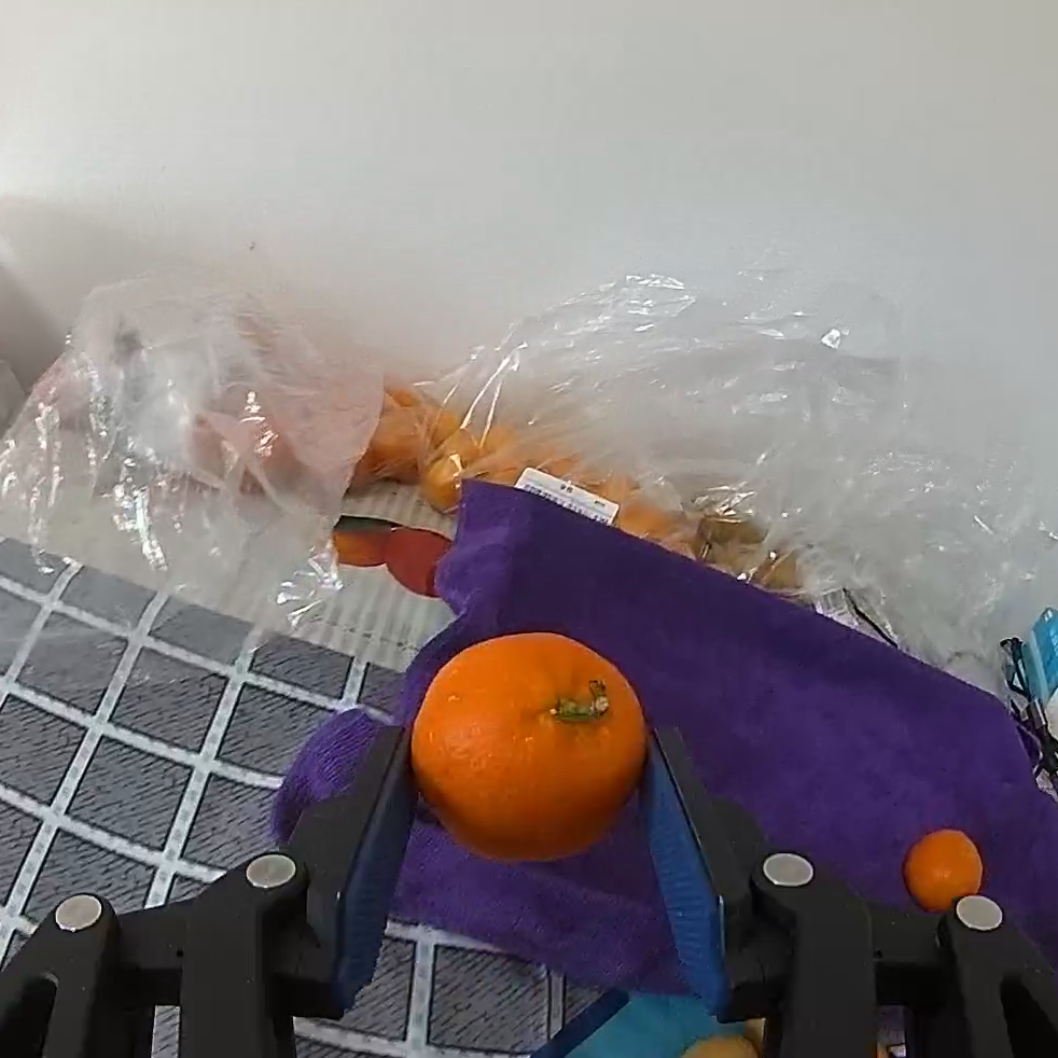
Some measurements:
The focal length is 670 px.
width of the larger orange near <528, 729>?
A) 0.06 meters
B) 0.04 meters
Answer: B
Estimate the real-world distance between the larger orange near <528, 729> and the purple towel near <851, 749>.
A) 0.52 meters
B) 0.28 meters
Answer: B
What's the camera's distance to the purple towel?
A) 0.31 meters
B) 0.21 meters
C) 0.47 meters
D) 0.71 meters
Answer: A
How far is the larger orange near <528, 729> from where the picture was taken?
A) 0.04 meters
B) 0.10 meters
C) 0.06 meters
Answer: B
